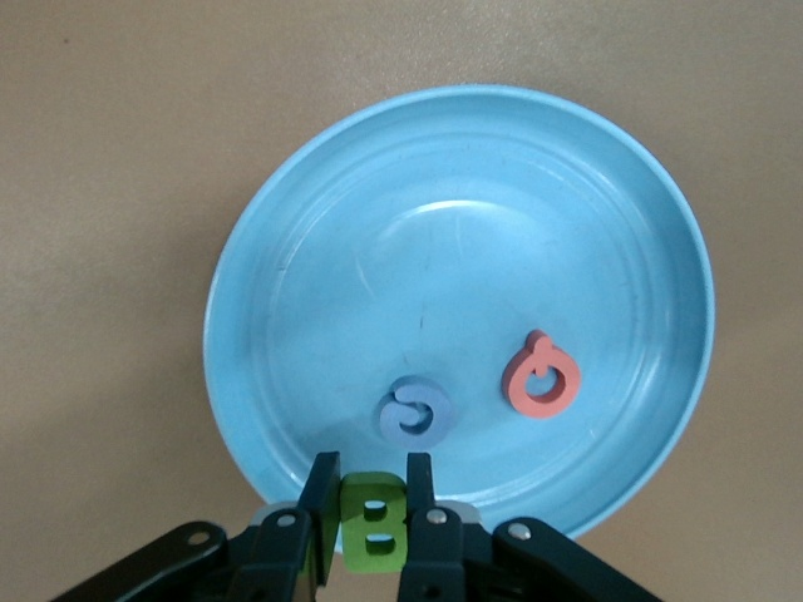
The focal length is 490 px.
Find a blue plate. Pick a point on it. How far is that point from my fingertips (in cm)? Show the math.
Where the fingertips would meet: pixel (372, 479), depth ≈ 16.4 cm
Blue plate: pixel (466, 227), depth ≈ 19.3 cm
Ahead = object depth - fingertip depth = 19.3 - 16.4 = 2.9 cm
Right of the fingertips ≈ 3.5 cm
Down from the fingertips ≈ -9.0 cm
Total distance = √(ahead² + right² + down²) = √(2.9² + 3.5² + (-9.0)²) = 10.1 cm
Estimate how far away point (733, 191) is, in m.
0.203
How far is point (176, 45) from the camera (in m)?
0.173
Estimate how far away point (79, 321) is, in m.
0.197
